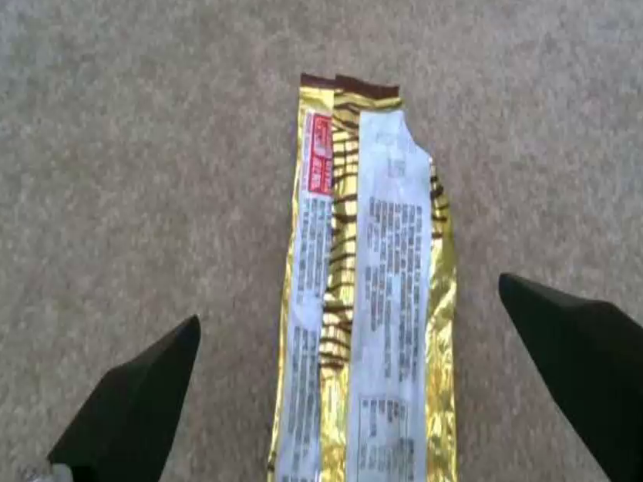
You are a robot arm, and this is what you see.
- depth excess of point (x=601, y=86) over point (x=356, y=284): 5.9 cm.
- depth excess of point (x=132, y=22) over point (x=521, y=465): 4.3 cm.
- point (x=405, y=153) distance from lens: 15.4 cm.
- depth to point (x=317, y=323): 13.5 cm.
